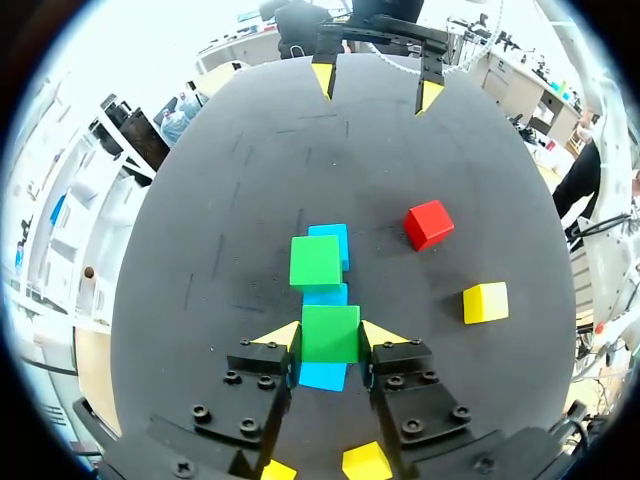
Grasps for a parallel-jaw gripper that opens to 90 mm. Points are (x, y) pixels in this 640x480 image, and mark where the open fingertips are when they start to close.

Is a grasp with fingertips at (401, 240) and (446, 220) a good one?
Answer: Yes

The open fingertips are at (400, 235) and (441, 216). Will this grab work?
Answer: Yes

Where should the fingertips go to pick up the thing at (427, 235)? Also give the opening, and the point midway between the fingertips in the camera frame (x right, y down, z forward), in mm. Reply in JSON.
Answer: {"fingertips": [[401, 197], [450, 265]], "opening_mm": 80, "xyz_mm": [89, -14, 179]}

